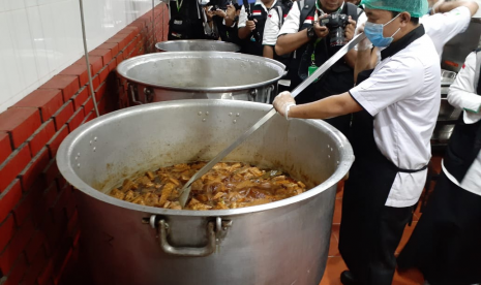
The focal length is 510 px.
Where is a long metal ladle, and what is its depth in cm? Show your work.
Location: (268, 116)
Edges: (179, 198), (363, 33)
Size in the image = sqrt((363 - 179)**2 + (198 - 33)**2) = 247 px
Actual size ~ 90.3 cm
Depth = focal length * actual size / size in the image = 510 * 90.3 / 247 = 186.4 cm
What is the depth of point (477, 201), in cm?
203.7
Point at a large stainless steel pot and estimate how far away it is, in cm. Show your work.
Location: (202, 76)
Edges: (119, 74), (280, 76)
Size in the image = sqrt((280 - 119)**2 + (76 - 74)**2) = 161 px
Actual size ~ 81.1 cm
Depth = focal length * actual size / size in the image = 510 * 81.1 / 161 = 256.9 cm
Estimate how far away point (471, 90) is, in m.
2.085
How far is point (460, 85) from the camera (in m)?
2.120
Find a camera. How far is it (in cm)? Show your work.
Location: (336, 28)
Edges: (334, 13), (339, 45)
Size in the image = sqrt((339 - 334)**2 + (45 - 13)**2) = 32 px
Actual size ~ 14.8 cm
Depth = focal length * actual size / size in the image = 510 * 14.8 / 32 = 235.9 cm
